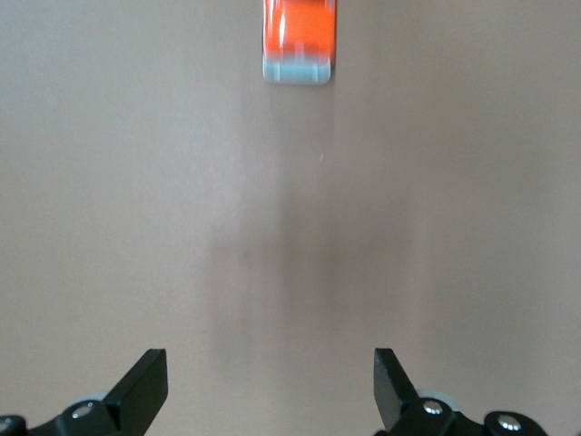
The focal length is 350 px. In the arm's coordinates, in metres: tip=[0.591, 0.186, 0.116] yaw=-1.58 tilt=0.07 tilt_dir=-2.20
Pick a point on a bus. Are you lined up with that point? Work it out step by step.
Bus: at (300, 41)
Spot straight below the gripper: (271, 280)
Gap right in the image ≈ 0.024 m
Gap up in the image ≈ 0.176 m
Image right, in the arm's axes = (cos(yaw), sin(yaw)) = (cos(-1.58), sin(-1.58)) = (-0.009, -1.000)
Image up, in the arm's axes = (-sin(yaw), cos(yaw)) = (1.000, -0.009)
Move = gap right × image right + gap up × image up = 0.024 × (-0.009, -1.000) + 0.176 × (1.000, -0.009) = (0.176, -0.026) m
New position = tip + move = (0.591, 0.186) + (0.176, -0.026) = (0.767, 0.160) m
Distance to move = √(0.176² + (-0.026)²) = 0.178 m
Lined up (within 0.02 m)? 0.178 ≥ 0.02, so no
